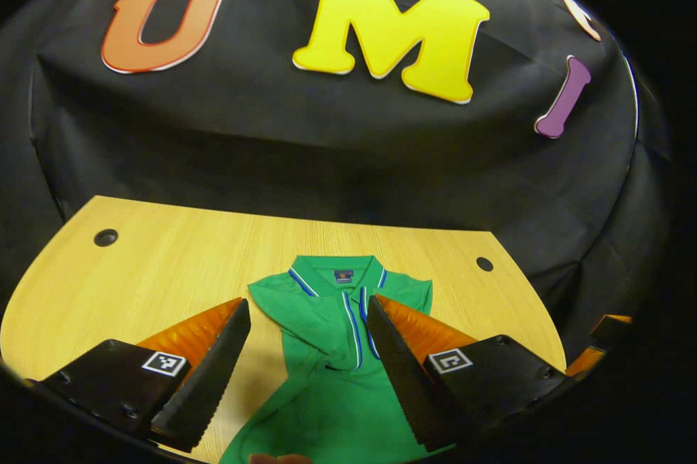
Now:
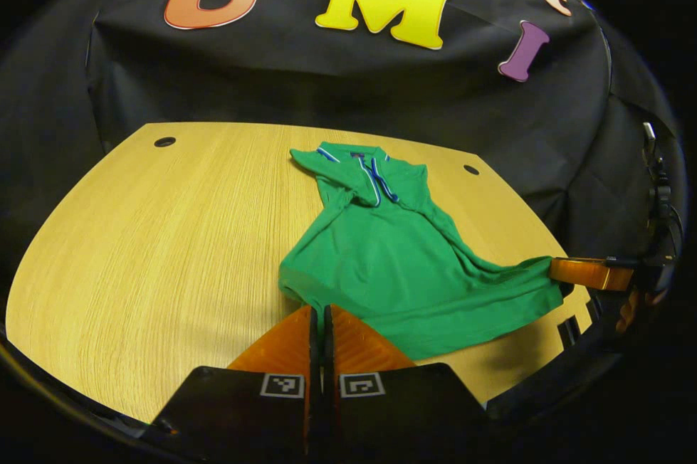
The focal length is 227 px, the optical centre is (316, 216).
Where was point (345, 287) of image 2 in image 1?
out of view
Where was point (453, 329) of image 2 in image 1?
out of view
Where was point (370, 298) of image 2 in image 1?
out of view
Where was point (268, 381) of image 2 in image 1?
on the gripper
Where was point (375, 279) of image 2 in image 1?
out of view
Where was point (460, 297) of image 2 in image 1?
out of view
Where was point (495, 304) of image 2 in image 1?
out of view
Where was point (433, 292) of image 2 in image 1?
out of view
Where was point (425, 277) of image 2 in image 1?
out of view
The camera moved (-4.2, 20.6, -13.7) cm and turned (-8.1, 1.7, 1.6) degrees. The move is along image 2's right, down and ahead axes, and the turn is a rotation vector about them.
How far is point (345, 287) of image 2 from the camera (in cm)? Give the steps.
Same point in image 1: out of view, so can't triangulate
Depth by eye: about 20.0 cm
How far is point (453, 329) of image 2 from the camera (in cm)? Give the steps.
Same point in image 1: out of view, so can't triangulate
Depth by eye: about 16.5 cm
